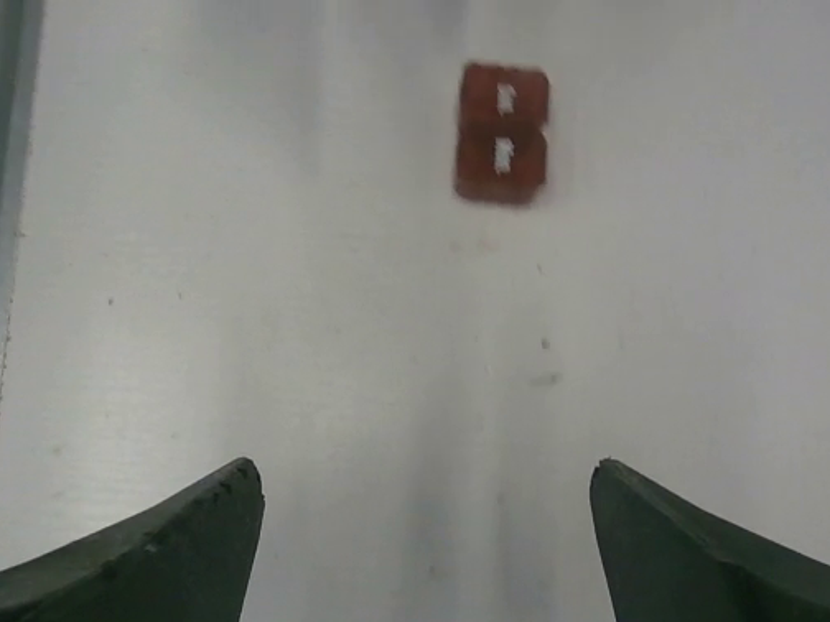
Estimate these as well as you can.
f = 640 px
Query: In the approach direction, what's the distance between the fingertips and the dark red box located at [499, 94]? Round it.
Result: Approximately 20 cm.
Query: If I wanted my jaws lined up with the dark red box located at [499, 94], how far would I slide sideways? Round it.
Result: 3 cm to the right, more or less.
